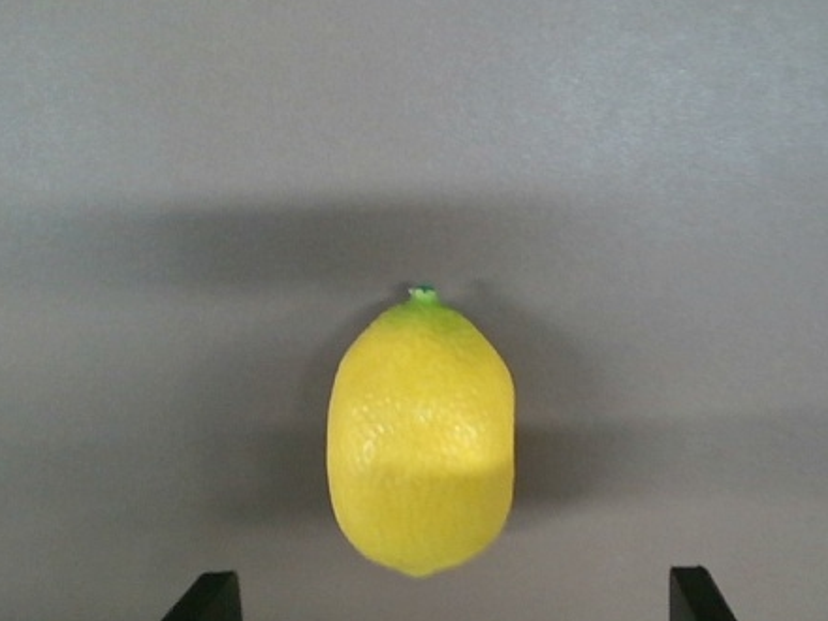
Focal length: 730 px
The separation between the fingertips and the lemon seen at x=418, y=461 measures 5.4 centimeters.
